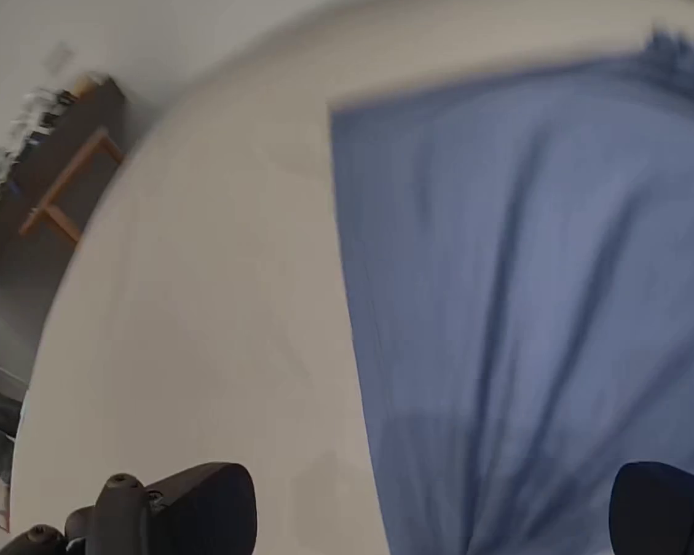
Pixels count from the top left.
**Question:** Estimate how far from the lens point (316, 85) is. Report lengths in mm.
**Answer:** 580 mm.

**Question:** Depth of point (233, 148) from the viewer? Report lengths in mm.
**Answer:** 548 mm.

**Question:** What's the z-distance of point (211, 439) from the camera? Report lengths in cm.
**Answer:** 25.3 cm.

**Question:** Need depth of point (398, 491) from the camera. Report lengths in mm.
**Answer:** 182 mm.

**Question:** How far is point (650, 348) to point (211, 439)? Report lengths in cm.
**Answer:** 32.8 cm.

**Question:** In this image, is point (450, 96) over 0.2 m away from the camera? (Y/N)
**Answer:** Y.

